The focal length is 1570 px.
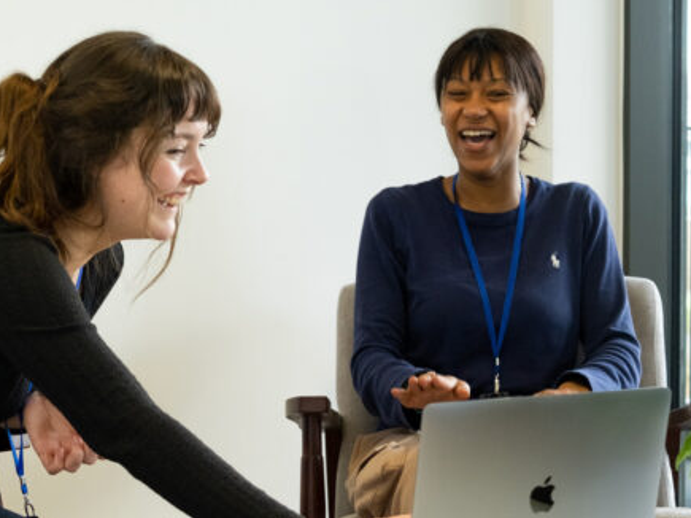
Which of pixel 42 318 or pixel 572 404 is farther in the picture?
pixel 42 318

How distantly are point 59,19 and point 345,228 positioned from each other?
0.90m

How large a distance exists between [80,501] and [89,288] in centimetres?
111

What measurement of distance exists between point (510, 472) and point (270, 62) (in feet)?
7.52

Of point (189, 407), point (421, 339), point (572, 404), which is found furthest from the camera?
point (189, 407)

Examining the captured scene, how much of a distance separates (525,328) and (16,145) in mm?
1151

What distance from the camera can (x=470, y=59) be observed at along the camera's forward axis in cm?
310

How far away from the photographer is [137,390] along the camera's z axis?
199cm

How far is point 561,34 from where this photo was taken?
4.17 meters

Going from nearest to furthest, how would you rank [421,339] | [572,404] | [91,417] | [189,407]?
[572,404]
[91,417]
[421,339]
[189,407]

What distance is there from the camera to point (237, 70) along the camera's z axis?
147 inches

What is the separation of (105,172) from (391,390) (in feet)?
2.64

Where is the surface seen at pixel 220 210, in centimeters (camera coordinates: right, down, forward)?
(-30, -11, 372)

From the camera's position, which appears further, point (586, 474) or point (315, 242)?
point (315, 242)

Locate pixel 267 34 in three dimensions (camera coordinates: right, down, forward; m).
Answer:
(-0.19, -0.54, 3.78)

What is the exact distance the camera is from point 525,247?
306 centimetres

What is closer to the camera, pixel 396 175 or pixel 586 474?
pixel 586 474

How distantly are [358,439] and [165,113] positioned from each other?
3.04 ft

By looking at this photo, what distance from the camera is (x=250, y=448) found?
3779mm

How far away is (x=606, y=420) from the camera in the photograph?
66.3 inches

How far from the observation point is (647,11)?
13.8 feet

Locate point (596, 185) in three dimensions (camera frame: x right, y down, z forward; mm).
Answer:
(671, -196, 4241)

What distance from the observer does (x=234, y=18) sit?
12.2 ft
